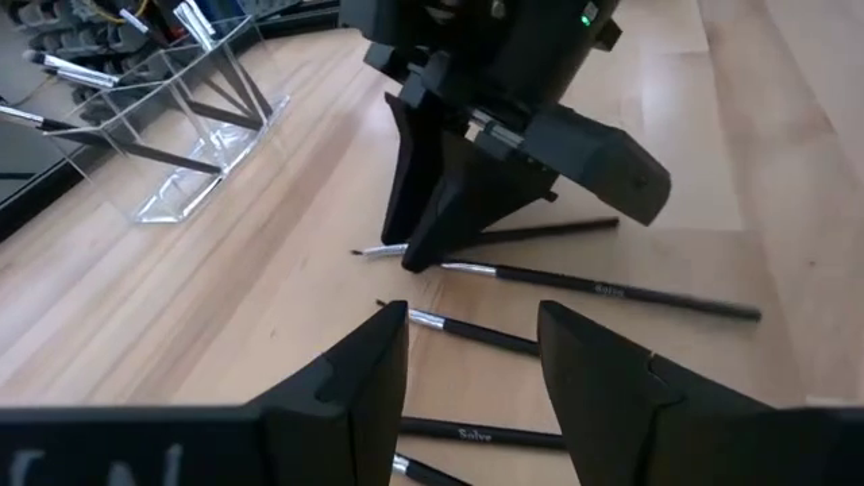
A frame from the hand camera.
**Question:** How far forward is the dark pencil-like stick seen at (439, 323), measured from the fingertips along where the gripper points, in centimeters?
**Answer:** 8.0 centimetres

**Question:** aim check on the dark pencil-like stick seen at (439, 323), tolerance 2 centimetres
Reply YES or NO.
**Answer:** NO

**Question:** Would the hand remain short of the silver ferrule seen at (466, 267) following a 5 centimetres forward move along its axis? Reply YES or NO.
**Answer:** YES

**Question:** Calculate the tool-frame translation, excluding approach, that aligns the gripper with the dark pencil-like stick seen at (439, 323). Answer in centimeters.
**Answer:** 0.9 centimetres to the left, then 4.5 centimetres down

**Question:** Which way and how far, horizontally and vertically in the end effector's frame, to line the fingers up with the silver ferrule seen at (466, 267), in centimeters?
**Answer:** 0.5 centimetres to the right, then 3.0 centimetres down

